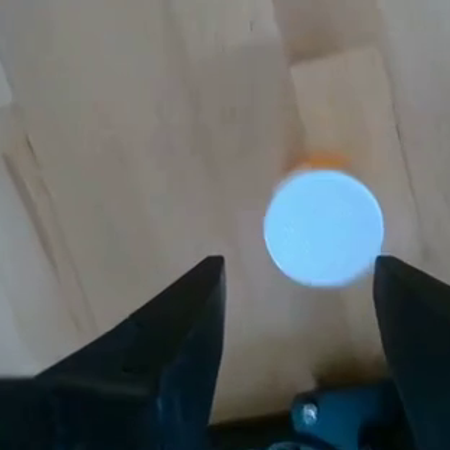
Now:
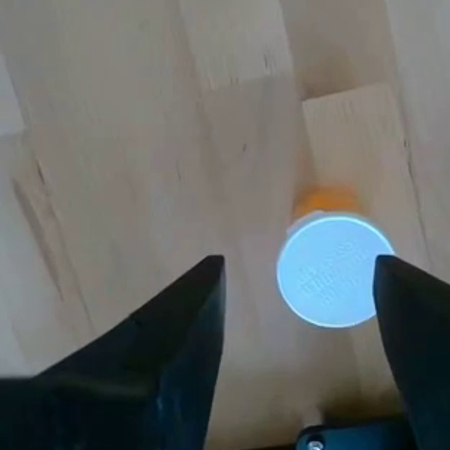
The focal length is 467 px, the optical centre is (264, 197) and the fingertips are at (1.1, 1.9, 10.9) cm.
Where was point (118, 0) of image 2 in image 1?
out of view
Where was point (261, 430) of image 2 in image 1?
[256, 398]
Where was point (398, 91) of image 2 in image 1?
[385, 55]
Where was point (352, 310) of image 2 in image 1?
[342, 271]
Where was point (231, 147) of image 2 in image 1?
[220, 116]
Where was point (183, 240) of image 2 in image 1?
[176, 214]
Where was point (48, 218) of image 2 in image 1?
[40, 194]
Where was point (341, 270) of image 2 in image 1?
[330, 228]
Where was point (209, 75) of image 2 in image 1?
[196, 42]
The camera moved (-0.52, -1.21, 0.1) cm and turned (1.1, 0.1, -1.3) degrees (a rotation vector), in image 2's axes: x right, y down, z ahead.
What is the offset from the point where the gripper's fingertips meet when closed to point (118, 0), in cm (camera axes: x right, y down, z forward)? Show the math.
Match in image 1: out of view, so can't triangulate
Depth ≈ 23.0 cm
Right of the camera = (x - centre x) * depth / focal length = (118 - 264) * 23.0 / 467 = -7.2 cm
Down from the camera = (y - centre y) * depth / focal length = (0 - 197) * 23.0 / 467 = -9.7 cm
Offset = (right, down, depth) - fingertips = (-7.2, -9.7, 23.0) - (1.1, 1.9, 10.9) = (-8.3, -11.6, 12.1) cm
Between the fingers? no
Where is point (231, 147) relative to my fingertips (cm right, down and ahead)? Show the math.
Match in image 1: (220, 116)
Lens distortion: small
Corrected for the turn = (220, 116) rotated by (-1.1, -0.1, 1.3) degrees = (221, 124)
Shift in y = 124 - 147 = -23 px
Pixels from centre = 124 - 197 = -73 px
Depth = (focal length * move down - pixels from centre * move ahead) / shift = (467 * (-1.21) - (-73) * 0.1) / (-23) = (-565.07 - (-7.3)) / (-23) = -557.77 / (-23) = 24.3 cm
Right of the camera = (x - centre x) * depth / focal length = (231 - 264) * 24.3 / 467 = -1.7 cm
Down from the camera = (y - centre y) * depth / focal length = (147 - 197) * 24.3 / 467 = -2.6 cm
Offset = (right, down, depth) - fingertips = (-1.7, -2.6, 24.3) - (1.1, 1.9, 10.9) = (-2.8, -4.5, 13.4) cm
Between the fingers? no
